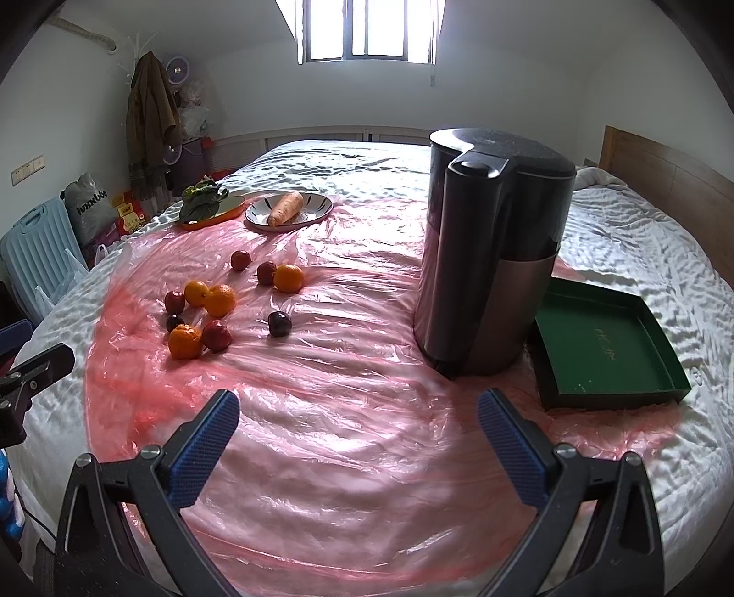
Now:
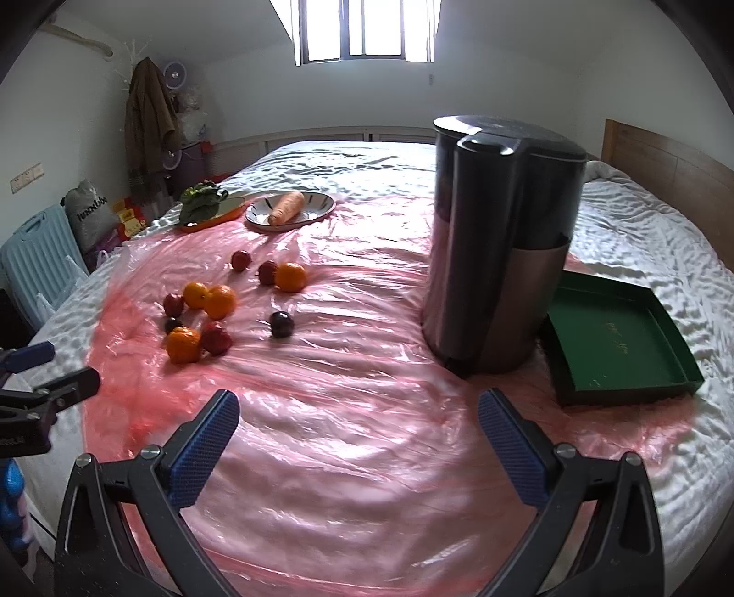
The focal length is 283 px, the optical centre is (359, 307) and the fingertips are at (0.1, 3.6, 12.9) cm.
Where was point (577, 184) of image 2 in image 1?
[564, 201]
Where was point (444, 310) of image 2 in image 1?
[432, 315]
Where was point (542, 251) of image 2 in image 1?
[528, 262]
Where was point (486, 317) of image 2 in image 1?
[474, 322]
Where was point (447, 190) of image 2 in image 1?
[439, 203]
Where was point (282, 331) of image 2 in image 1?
[280, 331]
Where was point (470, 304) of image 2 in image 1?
[457, 309]
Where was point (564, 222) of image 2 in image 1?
[550, 236]
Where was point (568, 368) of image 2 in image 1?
[552, 372]
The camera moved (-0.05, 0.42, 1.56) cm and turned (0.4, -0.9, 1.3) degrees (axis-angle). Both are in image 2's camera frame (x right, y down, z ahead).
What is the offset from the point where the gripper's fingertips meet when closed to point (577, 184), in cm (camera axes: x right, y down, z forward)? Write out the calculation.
In image 1: (564, 201)
Lens distortion: too large to triangulate
Depth by eye ≈ 14.6 cm
Right of the camera ≈ 16.0 cm
Down from the camera ≈ -9.0 cm
From the fingertips = (right, down, depth) − fingertips = (16.0, -9.0, 14.6) − (0.1, 3.6, 12.9) = (15.9, -12.6, 1.7) cm
Between the fingers? no
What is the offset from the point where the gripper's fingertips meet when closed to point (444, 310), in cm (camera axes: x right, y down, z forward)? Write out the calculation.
In image 1: (432, 315)
Lens distortion: small
With the camera's turn undone = (432, 315) rotated by (-0.4, 0.9, -1.3) degrees = (437, 315)
Disparity in x = 437 − 444 = -7 px, too small to triangulate
Depth by eye ≈ 18.3 cm
Right of the camera ≈ 5.7 cm
Down from the camera ≈ 0.2 cm
From the fingertips = (right, down, depth) − fingertips = (5.7, 0.2, 18.3) − (0.1, 3.6, 12.9) = (5.6, -3.4, 5.4) cm
Between the fingers? no
